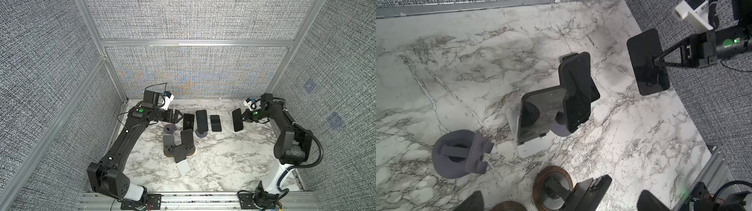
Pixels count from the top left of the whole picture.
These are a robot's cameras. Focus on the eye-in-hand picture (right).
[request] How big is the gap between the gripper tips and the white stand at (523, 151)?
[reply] 263 millimetres
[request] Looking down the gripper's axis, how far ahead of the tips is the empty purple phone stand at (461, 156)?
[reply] 157 millimetres
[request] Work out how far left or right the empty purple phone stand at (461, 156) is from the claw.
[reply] 172 millimetres left
